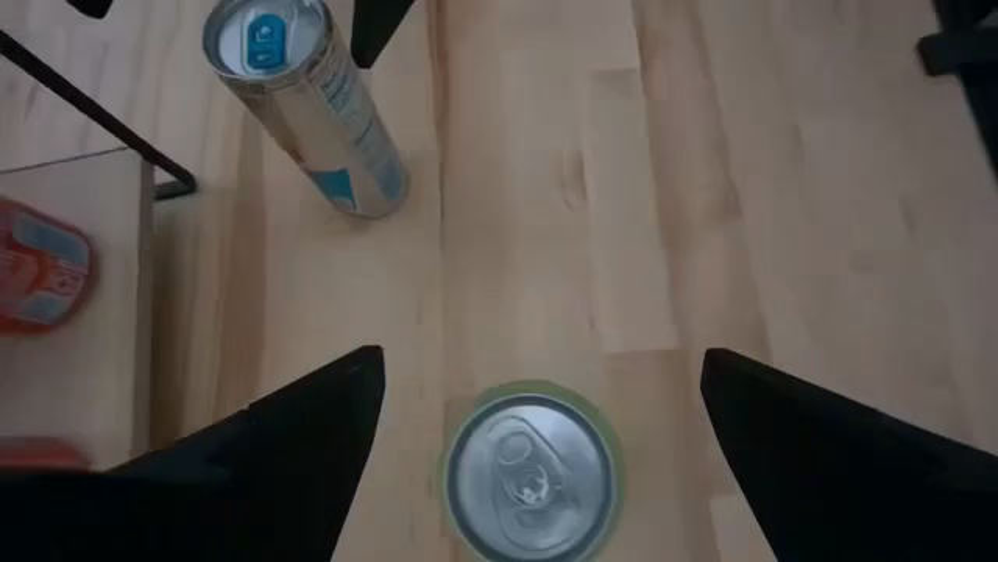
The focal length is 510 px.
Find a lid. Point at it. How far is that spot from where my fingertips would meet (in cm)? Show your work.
Where the fingertips would meet: at (549, 374), depth ≈ 11.0 cm
Lid: at (532, 490), depth ≈ 15.6 cm
Forward = object depth - fingertip depth = 15.6 - 11.0 = 4.6 cm
Right of the fingertips ≈ -0.1 cm
Down from the fingertips ≈ 4.4 cm
Straight-line distance = √(forward² + right² + down²) = √(4.6² + (-0.1)² + 4.4²) = 6.4 cm
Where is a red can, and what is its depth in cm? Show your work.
Location: (47, 250)
Edge pixels: (48, 217), (48, 330)
Size in the image = 330 - 217 = 113 px
Actual size ≈ 5.8 cm
Distance from the camera = focal length · actual size / size in the image = 510 · 5.8 / 113 = 26.2 cm
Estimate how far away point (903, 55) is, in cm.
32.6
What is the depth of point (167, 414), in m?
0.294
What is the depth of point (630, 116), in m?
0.328
